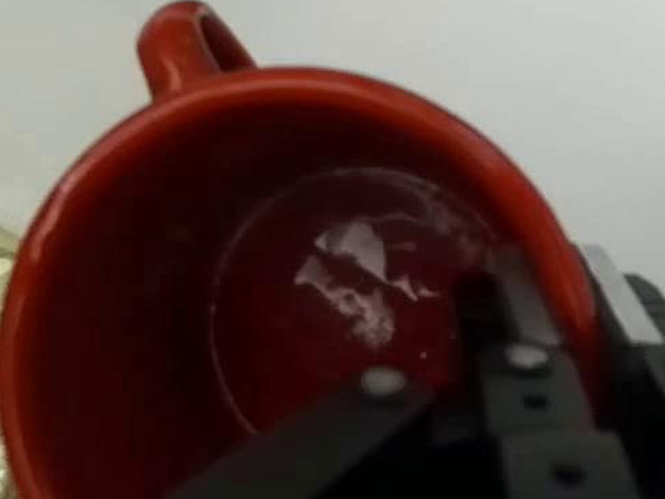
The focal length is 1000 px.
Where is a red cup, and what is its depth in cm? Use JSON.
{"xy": [268, 220], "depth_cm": 21.6}
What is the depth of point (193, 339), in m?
0.208
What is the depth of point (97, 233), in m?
0.156
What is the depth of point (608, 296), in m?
0.150
